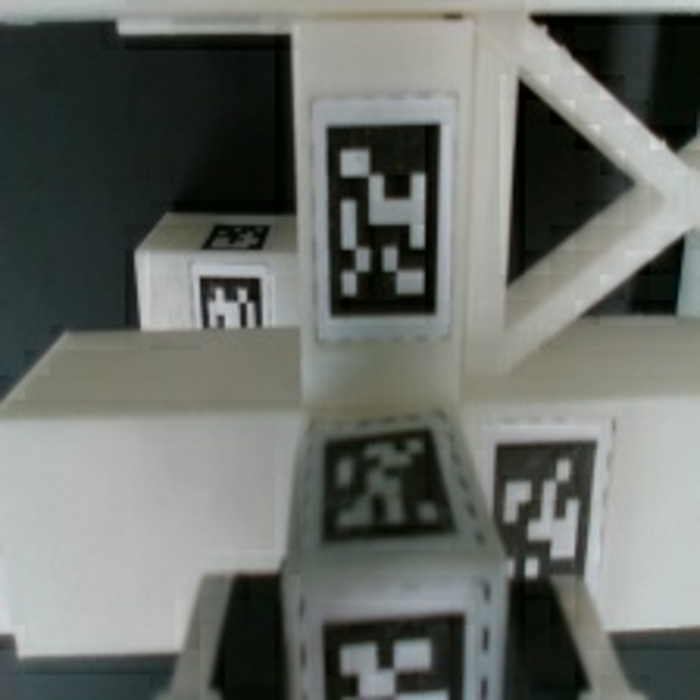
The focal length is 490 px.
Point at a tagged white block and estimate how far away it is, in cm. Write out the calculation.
Location: (395, 570)
Edge pixels: (289, 556), (501, 556)
Size in the image = 501 - 289 = 212 px
Real size ≈ 2.7 cm
Depth = focal length × real size / size in the image = 490 × 2.7 / 212 = 6.2 cm
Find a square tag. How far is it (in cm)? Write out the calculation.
Location: (382, 170)
Edge pixels: (317, 218), (448, 218)
Size in the image = 448 - 317 = 131 px
Real size ≈ 2.3 cm
Depth = focal length × real size / size in the image = 490 × 2.3 / 131 = 8.6 cm
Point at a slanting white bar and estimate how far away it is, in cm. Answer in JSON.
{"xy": [639, 223], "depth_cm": 9.7}
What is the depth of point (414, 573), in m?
0.062
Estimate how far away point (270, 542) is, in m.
0.097
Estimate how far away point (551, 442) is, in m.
0.096
